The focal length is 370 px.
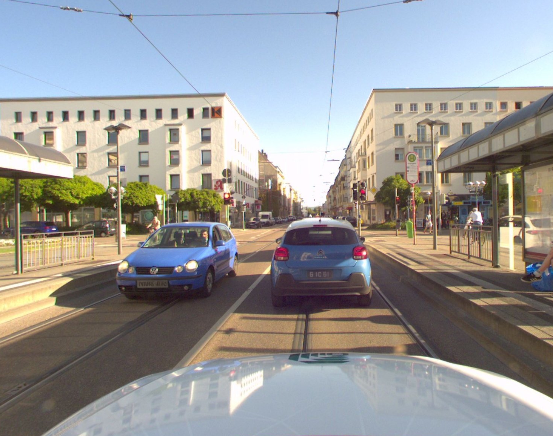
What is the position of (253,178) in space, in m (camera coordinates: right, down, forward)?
(-4.04, -7.64, 71.62)

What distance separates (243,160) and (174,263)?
181ft

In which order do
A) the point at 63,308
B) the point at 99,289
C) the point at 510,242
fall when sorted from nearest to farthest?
the point at 63,308 < the point at 510,242 < the point at 99,289

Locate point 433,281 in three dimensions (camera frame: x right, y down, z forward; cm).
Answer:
(286, 114, 637)

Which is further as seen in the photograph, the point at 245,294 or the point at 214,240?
the point at 214,240

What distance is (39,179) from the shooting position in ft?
30.5

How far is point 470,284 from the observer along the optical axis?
5.71 meters

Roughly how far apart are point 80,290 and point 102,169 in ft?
157

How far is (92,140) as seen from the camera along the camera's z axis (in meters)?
51.5

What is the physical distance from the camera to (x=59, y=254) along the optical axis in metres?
10.8

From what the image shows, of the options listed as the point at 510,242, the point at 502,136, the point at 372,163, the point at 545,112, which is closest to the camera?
the point at 545,112

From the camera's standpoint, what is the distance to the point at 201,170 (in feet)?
164

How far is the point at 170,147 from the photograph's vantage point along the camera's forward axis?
164ft

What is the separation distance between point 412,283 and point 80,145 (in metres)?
53.8

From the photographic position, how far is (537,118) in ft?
14.2

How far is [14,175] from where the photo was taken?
9.30m

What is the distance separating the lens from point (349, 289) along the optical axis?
5.58 meters

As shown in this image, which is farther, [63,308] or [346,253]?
[63,308]

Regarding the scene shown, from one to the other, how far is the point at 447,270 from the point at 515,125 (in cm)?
343

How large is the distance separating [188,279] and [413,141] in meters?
44.6

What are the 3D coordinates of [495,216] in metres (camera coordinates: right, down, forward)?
(5.14, -0.02, 8.06)

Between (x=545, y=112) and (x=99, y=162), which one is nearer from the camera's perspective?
(x=545, y=112)

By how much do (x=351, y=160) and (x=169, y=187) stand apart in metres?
42.5
